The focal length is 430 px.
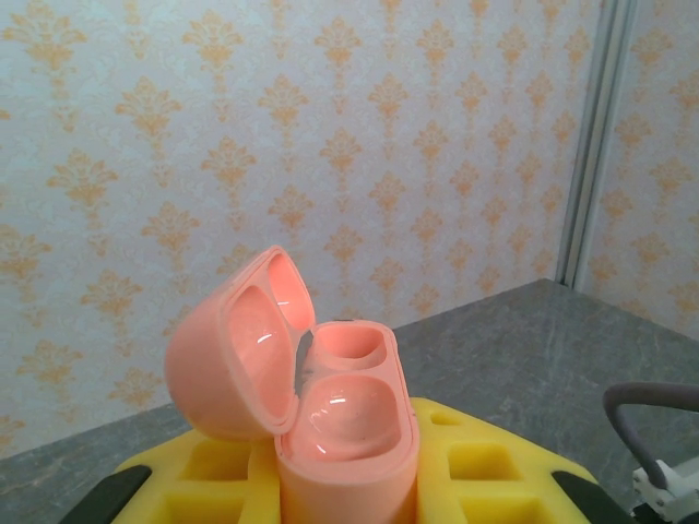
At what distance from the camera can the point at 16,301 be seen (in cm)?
42.1

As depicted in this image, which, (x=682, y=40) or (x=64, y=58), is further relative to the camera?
(x=682, y=40)

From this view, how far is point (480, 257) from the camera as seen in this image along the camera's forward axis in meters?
0.729

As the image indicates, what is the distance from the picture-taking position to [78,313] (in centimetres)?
45.2

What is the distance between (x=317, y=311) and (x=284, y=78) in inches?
11.89

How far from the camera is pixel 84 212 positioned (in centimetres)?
42.4

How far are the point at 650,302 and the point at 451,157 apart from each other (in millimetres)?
443

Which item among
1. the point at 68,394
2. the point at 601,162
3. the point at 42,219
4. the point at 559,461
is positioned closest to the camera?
the point at 559,461

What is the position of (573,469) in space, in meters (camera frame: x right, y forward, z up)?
(0.032, 0.060, -0.029)

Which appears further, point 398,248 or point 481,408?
point 398,248

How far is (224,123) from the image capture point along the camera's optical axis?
0.461 meters

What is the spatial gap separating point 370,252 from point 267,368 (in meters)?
0.547

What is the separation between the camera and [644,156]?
68.8cm

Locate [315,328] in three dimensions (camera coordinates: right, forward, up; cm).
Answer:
(-0.7, 10.0, -1.5)

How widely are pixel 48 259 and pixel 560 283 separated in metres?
0.840

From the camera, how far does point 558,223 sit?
80.3 centimetres

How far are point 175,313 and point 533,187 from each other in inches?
23.80

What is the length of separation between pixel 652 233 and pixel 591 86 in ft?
0.866

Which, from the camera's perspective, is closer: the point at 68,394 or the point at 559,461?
the point at 559,461

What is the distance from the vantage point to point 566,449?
45.0 centimetres

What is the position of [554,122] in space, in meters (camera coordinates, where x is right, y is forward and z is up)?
(0.349, 0.708, 0.233)

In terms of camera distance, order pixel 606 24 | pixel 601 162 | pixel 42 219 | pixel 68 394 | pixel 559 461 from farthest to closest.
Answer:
pixel 601 162, pixel 606 24, pixel 68 394, pixel 42 219, pixel 559 461

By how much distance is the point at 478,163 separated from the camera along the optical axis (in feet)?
2.156
